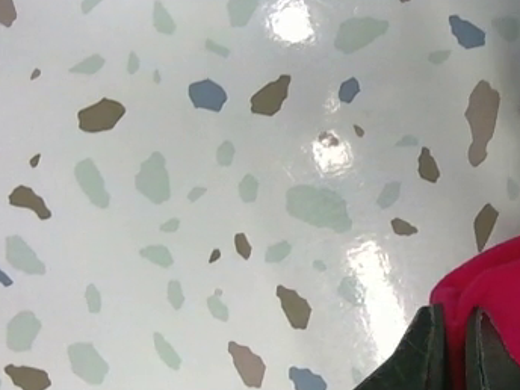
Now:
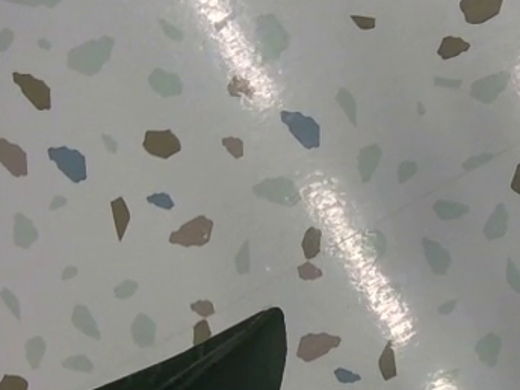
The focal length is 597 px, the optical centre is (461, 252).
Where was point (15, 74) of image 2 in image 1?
[280, 287]
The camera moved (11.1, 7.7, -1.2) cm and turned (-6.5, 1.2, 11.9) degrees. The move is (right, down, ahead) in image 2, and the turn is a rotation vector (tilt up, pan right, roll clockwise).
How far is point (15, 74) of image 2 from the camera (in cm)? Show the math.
In image 1: (280, 287)
Lens distortion: too large to triangulate
Estimated depth ~ 24.5 cm
